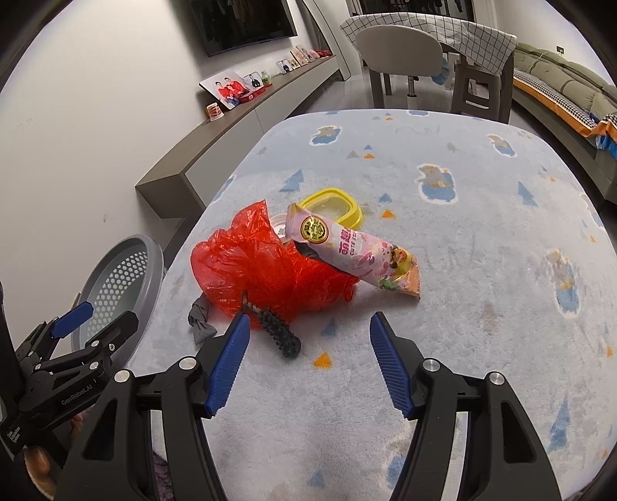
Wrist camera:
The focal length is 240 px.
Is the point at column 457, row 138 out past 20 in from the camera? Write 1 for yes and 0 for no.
0
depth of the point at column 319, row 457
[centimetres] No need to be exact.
Close to 14 cm.
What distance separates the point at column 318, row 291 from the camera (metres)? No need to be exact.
It's roughly 0.19 m from the lens.
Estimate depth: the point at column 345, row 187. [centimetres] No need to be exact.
30 cm or so.
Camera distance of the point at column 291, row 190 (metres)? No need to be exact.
About 0.32 m from the camera.
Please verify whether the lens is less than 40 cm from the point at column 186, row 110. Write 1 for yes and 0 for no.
0
